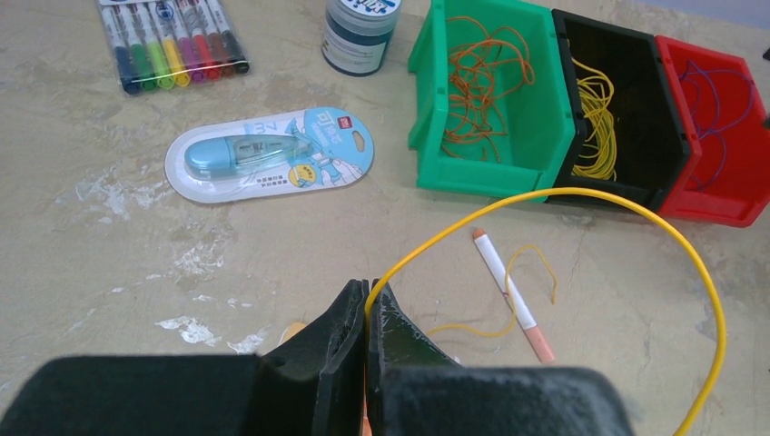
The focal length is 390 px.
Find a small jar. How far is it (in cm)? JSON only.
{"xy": [361, 20], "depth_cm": 32.1}
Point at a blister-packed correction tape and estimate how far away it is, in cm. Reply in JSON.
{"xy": [303, 150], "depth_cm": 32.8}
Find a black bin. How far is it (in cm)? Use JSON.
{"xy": [610, 47], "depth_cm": 39.8}
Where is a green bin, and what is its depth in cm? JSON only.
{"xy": [536, 111], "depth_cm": 35.5}
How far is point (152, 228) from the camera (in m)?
0.28
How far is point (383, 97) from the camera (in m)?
0.38
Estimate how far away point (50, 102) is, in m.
0.30
